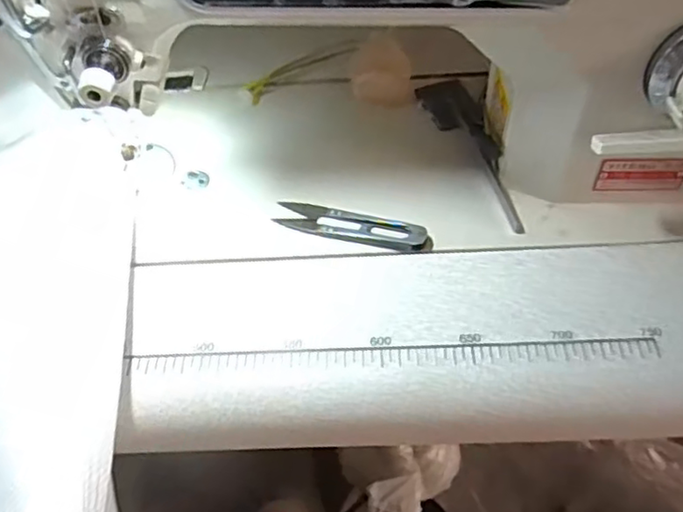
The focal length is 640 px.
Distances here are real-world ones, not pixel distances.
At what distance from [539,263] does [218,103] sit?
27.0 centimetres

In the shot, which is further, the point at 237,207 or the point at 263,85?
the point at 263,85

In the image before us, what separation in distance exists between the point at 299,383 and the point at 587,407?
0.15 m

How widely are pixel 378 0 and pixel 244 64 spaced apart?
0.24 meters

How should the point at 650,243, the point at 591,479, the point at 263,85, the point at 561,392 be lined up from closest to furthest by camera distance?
the point at 561,392
the point at 650,243
the point at 263,85
the point at 591,479

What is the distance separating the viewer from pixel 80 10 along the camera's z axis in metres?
0.32

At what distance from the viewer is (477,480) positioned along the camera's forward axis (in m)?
0.89

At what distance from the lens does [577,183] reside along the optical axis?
403 millimetres

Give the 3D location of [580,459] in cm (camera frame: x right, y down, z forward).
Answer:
(31.2, 26.6, 84.3)

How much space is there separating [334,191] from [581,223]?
162 millimetres

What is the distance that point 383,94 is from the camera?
0.48 metres

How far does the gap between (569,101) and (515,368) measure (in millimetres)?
153

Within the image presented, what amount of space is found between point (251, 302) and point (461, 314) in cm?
12.3

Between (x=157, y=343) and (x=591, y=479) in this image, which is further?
(x=591, y=479)

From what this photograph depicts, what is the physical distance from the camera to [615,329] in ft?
1.18

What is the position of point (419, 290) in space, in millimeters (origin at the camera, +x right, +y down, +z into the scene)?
(46, 20, 382)

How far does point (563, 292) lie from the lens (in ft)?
1.24

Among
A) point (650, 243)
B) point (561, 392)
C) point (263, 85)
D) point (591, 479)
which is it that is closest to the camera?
point (561, 392)

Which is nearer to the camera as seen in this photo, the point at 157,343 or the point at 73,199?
the point at 157,343

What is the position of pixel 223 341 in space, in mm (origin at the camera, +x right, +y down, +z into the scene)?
(-67, 49, 367)

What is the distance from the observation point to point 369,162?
0.45 meters

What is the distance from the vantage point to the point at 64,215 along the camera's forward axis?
407 mm

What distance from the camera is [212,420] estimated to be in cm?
35.0
